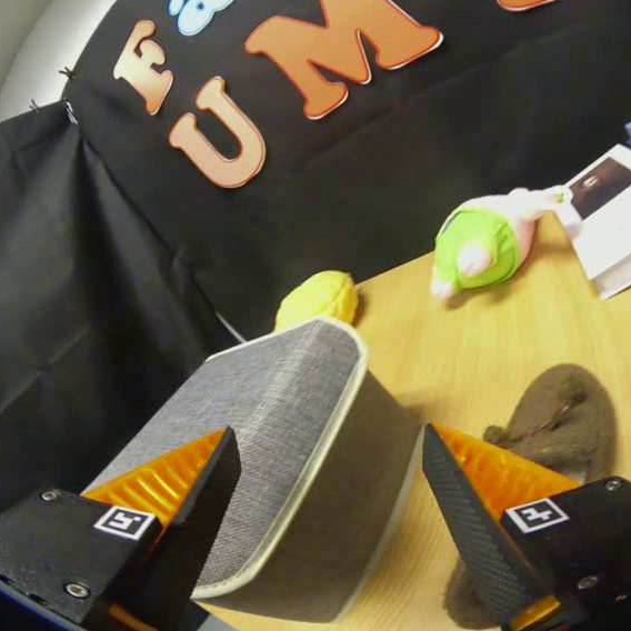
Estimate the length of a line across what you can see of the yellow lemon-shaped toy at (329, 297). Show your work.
Real size ~ 13.9 cm
Endpoints: (281, 302), (358, 295)
Apparent size = sqrt((358 - 281)**2 + (302 - 295)**2) = 77 px
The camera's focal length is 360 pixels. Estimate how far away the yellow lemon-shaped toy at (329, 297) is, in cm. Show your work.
Distance = focal length * real size / apparent size = 360 * 13.9 / 77 = 65.0 cm
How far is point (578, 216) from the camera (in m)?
0.40
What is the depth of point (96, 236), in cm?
105.2
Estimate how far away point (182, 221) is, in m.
1.12
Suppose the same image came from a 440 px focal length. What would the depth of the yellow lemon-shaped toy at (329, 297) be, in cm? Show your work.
Distance = focal length * real size / apparent size = 440 * 13.9 / 77 = 79.4 cm
